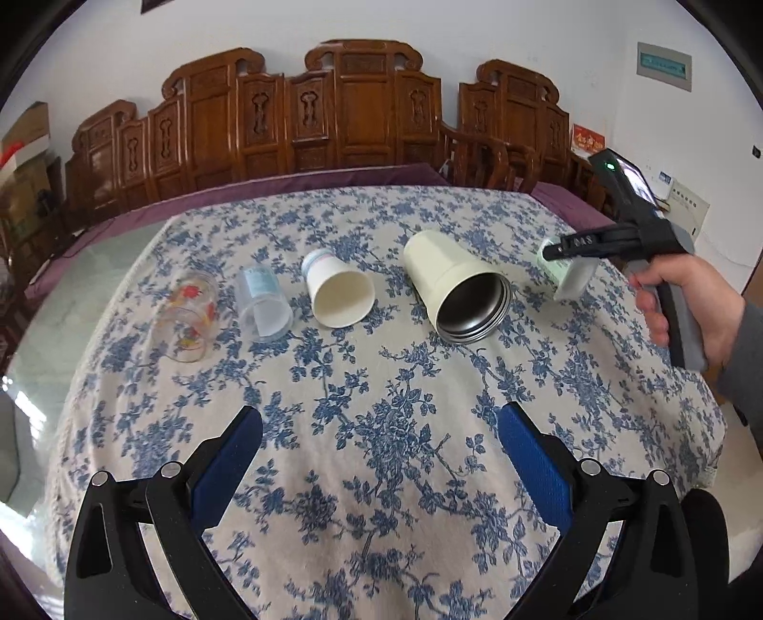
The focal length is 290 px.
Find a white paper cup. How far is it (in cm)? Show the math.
Position in the image: (339, 296)
Endpoints: (308, 294), (371, 277)
Apparent size = √((371 - 308)² + (294 - 277)²) = 65 px
Actual size ≈ 6.8 cm
Depth = focal length × actual size / apparent size = 290 × 6.8 / 65 = 30.3 cm
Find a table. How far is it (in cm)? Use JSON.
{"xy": [382, 477], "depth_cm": 21.1}
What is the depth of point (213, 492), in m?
0.069
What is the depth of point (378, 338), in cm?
31.8
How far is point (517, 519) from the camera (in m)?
0.180
